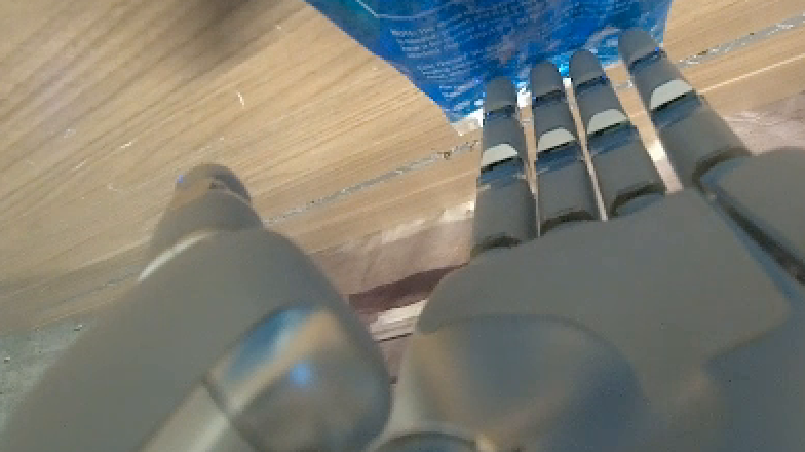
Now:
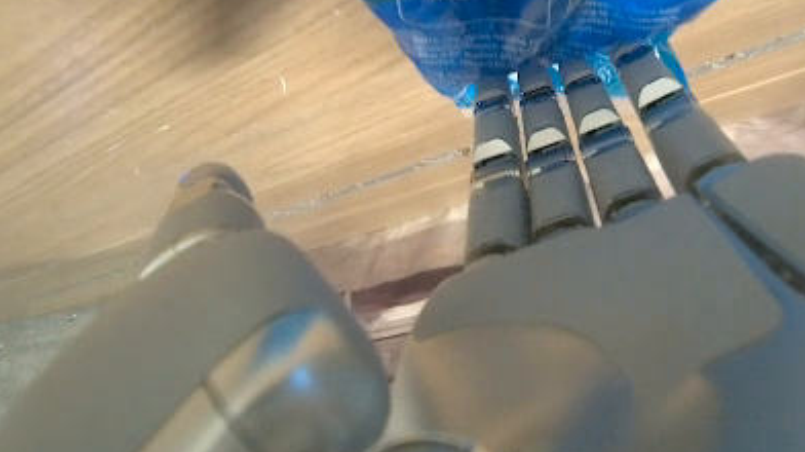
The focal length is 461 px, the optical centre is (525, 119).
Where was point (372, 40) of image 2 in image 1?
[326, 49]
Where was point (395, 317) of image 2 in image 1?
[392, 319]
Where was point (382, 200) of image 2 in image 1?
[372, 204]
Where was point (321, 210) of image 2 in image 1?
[310, 216]
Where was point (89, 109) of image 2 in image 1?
[45, 131]
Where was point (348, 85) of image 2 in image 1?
[307, 96]
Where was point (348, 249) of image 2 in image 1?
[344, 253]
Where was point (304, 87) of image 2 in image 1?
[263, 100]
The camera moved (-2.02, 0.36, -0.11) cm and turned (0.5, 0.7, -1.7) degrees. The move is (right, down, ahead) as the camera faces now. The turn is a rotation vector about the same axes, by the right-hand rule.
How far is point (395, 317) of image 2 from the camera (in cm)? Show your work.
Match in image 1: (392, 319)
Lens distortion: small, but non-square pixels can throw off triangulation
Depth ≈ 63.3 cm
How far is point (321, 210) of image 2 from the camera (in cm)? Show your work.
Match in image 1: (310, 216)
Lens distortion: small
Corrected for the turn = (310, 216) rotated by (-0.5, -0.7, 1.7) degrees = (300, 214)
Disparity in x = 300 - 321 = -21 px
Pixels from centre = 300 - 525 = -225 px
Depth = (focal length * move right - pixels from centre * move ahead) / disparity = (461 * (-2.02) - (-225) * (-0.11)) / (-21) = (-931.22 - 24.75) / (-21) = -955.97 / (-21) = 45.5 cm
